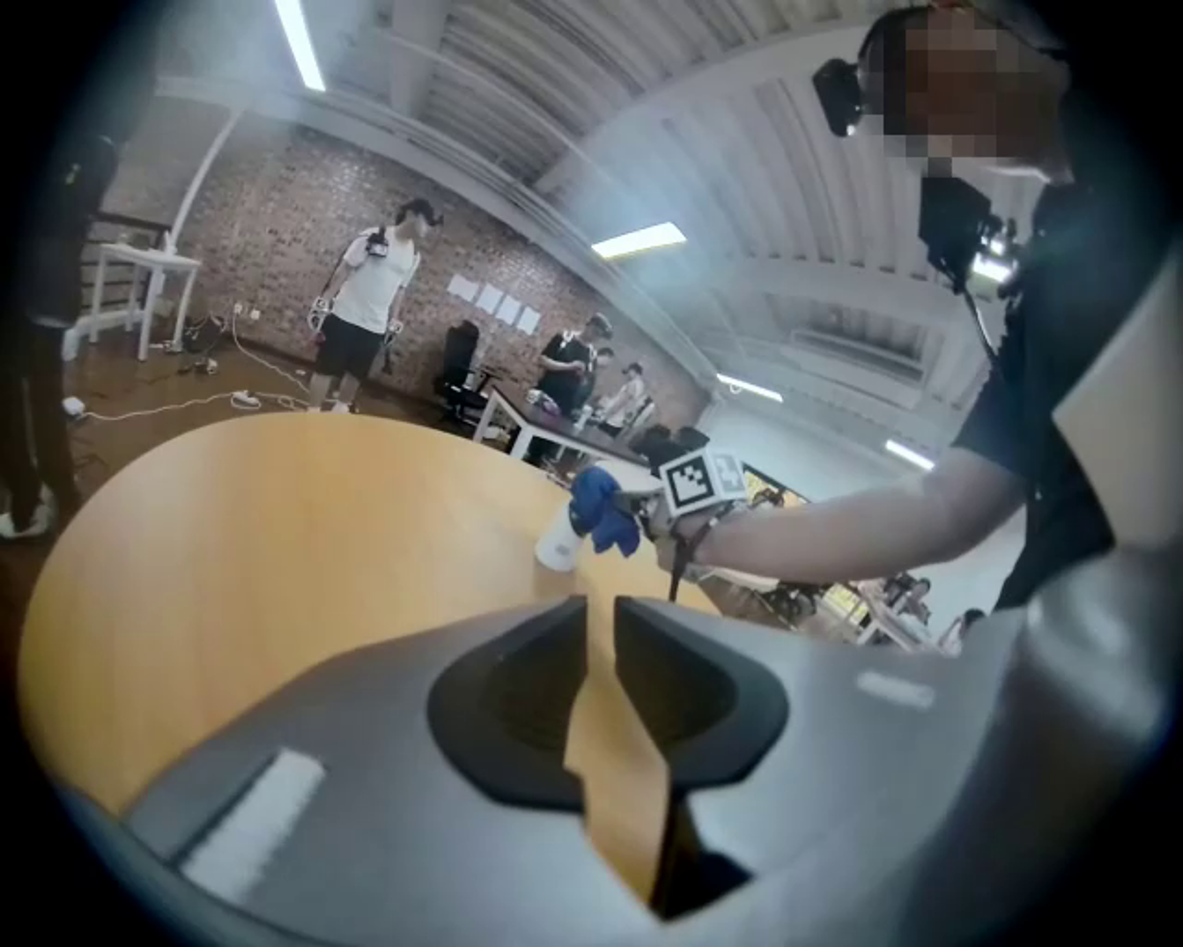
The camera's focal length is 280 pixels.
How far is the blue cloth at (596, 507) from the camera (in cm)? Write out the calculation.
Actual span ≈ 12.2 cm
Opposite edges: (581, 474), (614, 544)
Span in pixels = √((614 - 581)² + (544 - 474)²) = 77 px
Distance = focal length · actual span / span in pixels = 280 · 12.2 / 77 = 44.4 cm
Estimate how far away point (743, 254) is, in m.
2.00
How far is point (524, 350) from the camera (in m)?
3.24
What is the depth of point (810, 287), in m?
1.63
